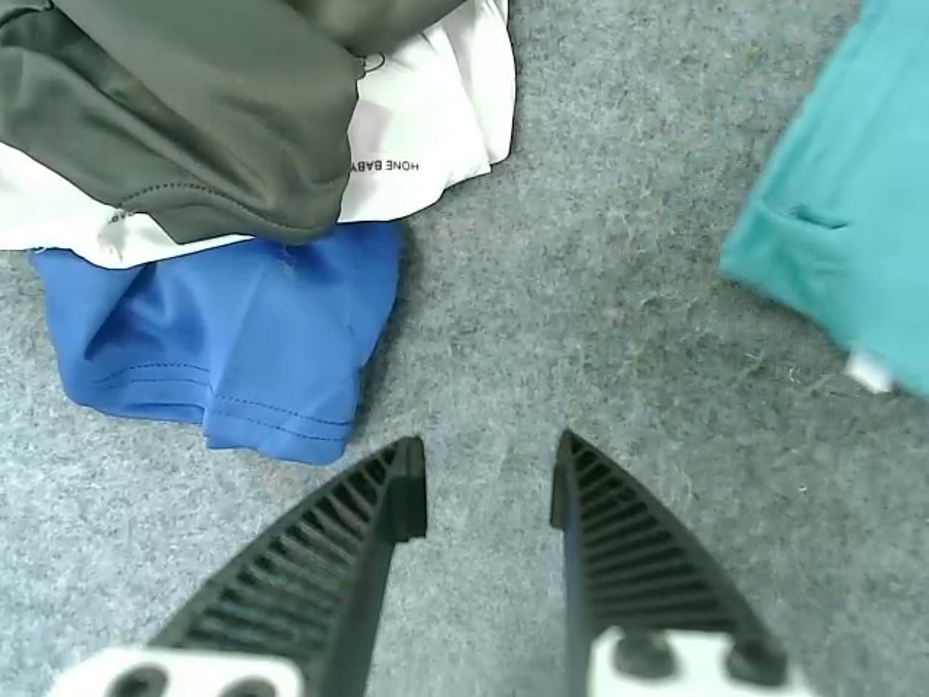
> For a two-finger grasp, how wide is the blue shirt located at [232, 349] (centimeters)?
Just about 7.2 centimeters.
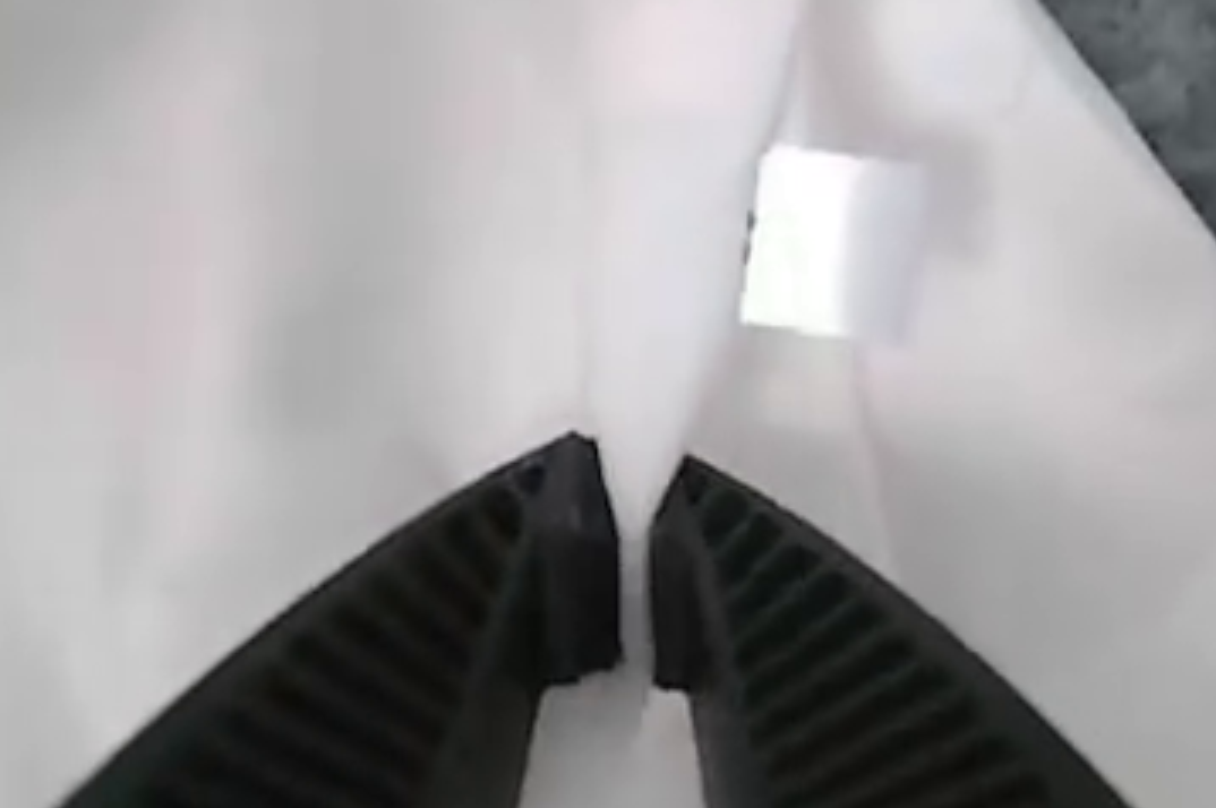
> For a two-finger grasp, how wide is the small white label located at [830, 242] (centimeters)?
Just about 1.6 centimeters.
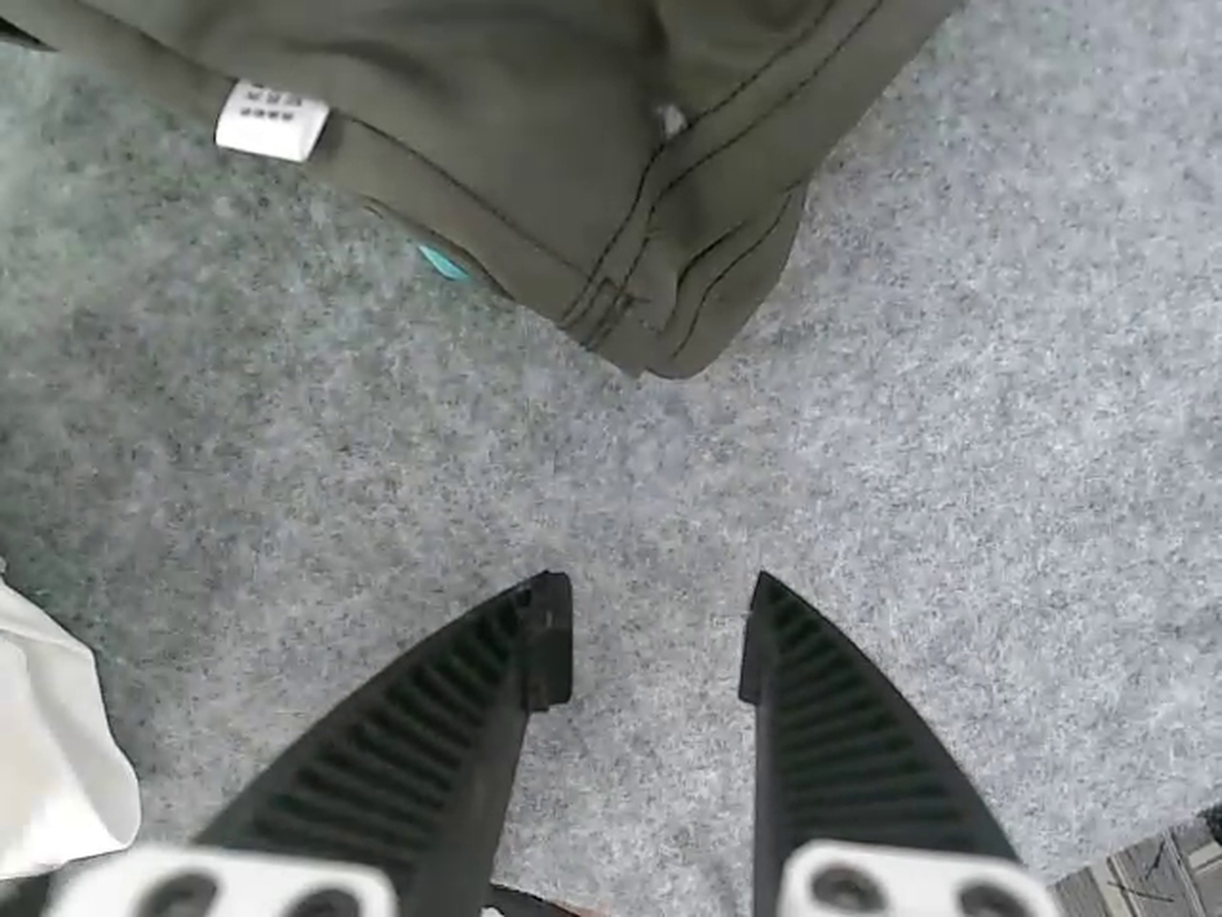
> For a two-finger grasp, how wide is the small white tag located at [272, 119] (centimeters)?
Just about 1.1 centimeters.
